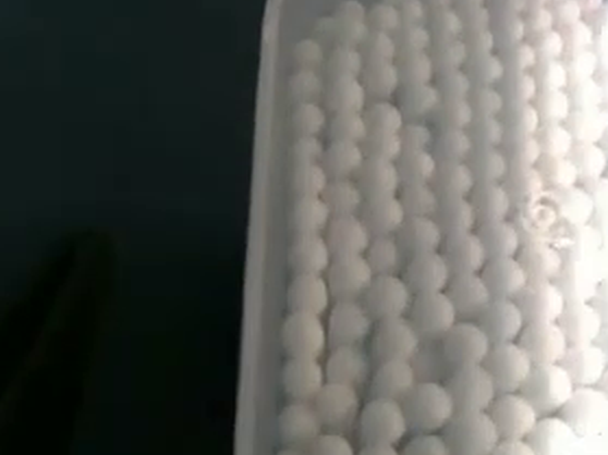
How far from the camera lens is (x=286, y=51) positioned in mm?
91

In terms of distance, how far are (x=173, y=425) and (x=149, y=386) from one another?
10 mm

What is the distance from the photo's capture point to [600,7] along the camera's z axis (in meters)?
0.092

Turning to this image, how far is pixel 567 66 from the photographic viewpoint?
90 mm

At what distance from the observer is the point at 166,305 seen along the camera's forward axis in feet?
0.537

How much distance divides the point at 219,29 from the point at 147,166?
0.144ft

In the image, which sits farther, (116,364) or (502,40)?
(116,364)

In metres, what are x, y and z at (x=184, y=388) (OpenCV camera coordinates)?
(-0.026, 0.036, 0.157)

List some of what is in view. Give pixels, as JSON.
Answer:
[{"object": "box", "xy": [569, 292]}]

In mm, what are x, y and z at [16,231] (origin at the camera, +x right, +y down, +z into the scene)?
(-68, 1, 174)

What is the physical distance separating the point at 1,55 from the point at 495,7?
0.149 m

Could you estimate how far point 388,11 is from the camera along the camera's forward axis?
0.298ft

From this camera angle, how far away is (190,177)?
17.6 cm

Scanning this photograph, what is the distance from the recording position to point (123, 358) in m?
0.159

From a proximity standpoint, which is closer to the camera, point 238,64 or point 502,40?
point 502,40

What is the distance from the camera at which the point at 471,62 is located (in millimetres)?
89
